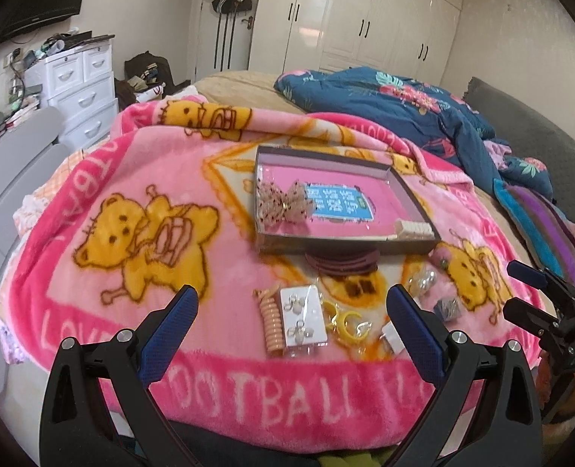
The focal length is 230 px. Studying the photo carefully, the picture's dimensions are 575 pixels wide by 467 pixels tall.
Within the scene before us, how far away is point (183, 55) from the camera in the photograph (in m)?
2.234

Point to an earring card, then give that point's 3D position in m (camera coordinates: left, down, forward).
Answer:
[303,320], at (-0.015, 0.086, 0.218)

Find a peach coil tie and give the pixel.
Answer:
(272, 324)

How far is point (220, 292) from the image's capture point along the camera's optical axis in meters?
0.244

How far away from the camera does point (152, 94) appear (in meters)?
1.241

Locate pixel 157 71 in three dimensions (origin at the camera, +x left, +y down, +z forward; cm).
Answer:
(115.8, -140.9, 143.4)

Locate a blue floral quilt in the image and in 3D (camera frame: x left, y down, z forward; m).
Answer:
[386,98], at (-0.314, -0.429, 0.600)

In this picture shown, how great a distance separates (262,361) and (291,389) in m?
0.041

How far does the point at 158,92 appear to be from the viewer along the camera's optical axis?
4.311 ft

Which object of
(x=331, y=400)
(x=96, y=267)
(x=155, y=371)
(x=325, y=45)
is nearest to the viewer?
(x=155, y=371)

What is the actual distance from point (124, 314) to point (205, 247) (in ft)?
0.437

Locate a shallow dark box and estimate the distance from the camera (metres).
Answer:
[416,207], 0.398 metres

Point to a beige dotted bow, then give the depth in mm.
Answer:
(284, 203), 336 mm

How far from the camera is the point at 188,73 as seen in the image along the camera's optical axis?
253.3 centimetres

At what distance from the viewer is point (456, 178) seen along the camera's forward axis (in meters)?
0.561

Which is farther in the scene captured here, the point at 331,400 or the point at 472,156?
the point at 472,156

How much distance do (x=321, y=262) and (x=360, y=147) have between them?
0.416 m

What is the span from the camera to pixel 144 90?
3.921 ft

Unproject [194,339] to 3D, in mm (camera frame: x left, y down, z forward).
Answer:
(90, 104, 195)

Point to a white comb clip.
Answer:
[412, 229]

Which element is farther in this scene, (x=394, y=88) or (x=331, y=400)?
(x=394, y=88)

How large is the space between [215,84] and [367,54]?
6.790ft

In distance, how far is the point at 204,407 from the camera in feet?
0.522
